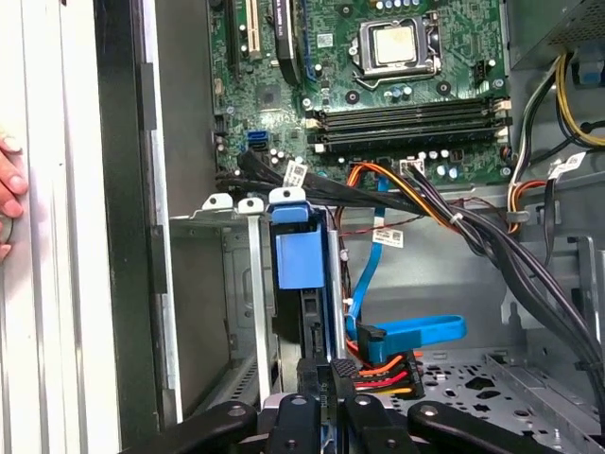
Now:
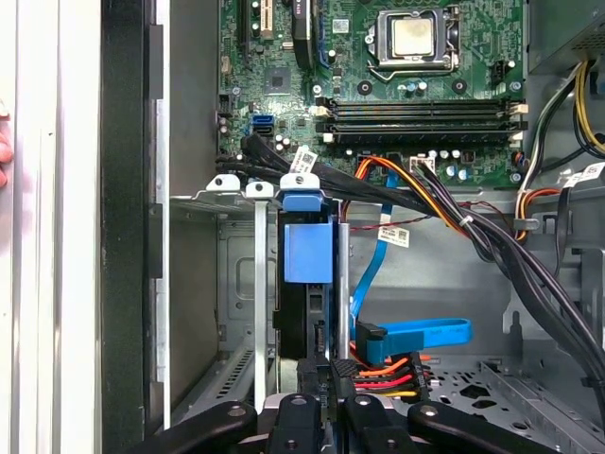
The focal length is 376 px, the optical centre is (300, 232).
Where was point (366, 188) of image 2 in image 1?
[357, 194]
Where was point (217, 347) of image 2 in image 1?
[229, 356]
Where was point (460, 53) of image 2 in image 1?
[442, 56]
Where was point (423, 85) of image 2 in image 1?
[409, 90]
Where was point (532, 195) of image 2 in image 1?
[522, 188]
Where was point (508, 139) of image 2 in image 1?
[494, 135]
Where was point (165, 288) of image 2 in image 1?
[171, 302]
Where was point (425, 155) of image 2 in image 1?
[415, 157]
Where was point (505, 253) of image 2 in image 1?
[495, 247]
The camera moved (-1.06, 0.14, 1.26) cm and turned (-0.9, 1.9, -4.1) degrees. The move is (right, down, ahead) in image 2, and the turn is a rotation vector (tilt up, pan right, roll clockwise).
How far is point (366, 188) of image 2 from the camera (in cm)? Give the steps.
Match in image 1: (357, 194)
Lens distortion: small
Without the rotation = (357, 194) rotated by (0.9, -1.9, 4.1) degrees = (347, 192)
Parallax in x = 347 - 366 = -19 px
Pixels from centre = 347 - 300 = 47 px
Depth = (focal length · move right - pixels from centre · move ahead) / parallax = (376 · (-1.06) - 47 · 1.26) / (-19) = (-398.56 - 59.22) / (-19) = -457.78 / (-19) = 24.1 cm
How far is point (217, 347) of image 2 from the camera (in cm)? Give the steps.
Match in image 1: (229, 356)
Lens distortion: small
Without the rotation = (229, 356) rotated by (0.9, -1.9, 4.1) degrees = (208, 345)
Parallax in x = 208 - 217 = -9 px, too small to triangulate
Depth by eye ≈ 31.8 cm
